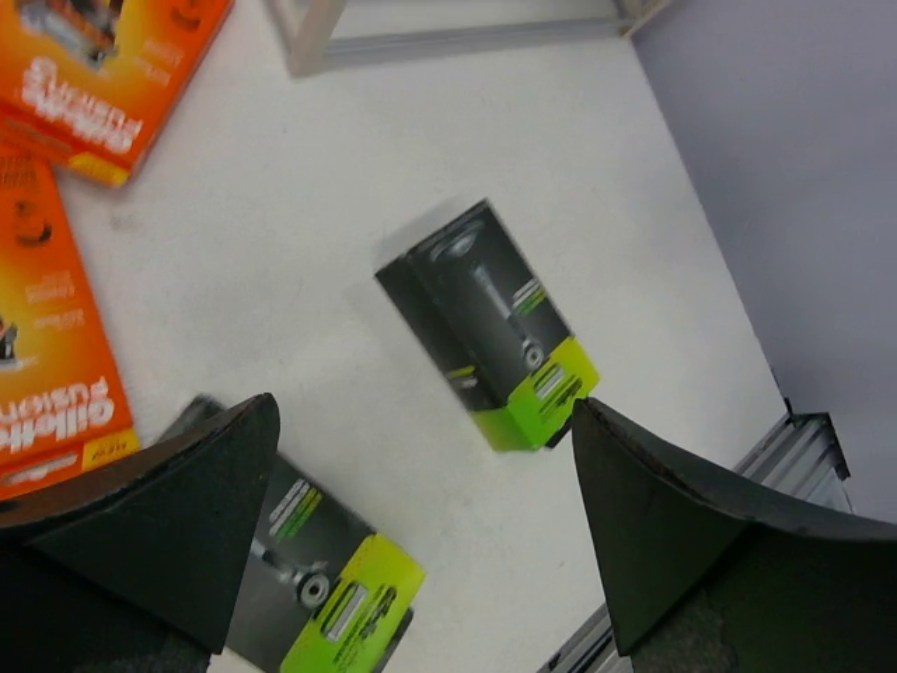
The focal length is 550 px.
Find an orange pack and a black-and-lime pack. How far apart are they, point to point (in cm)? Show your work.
Orange pack: pixel (94, 70), depth ≈ 33.5 cm
Black-and-lime pack: pixel (484, 316), depth ≈ 41.9 cm
Offset in the image plane ≈ 28.6 cm
Depth offset = 41.9 - 33.5 = 8.4 cm
Distance = sqrt(offset in the image plane^2 + depth offset^2) = sqrt(28.6^2 + 8.4^2) = 29.8 cm
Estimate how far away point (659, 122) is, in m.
0.679
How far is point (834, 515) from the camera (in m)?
0.073
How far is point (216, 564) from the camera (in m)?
0.110
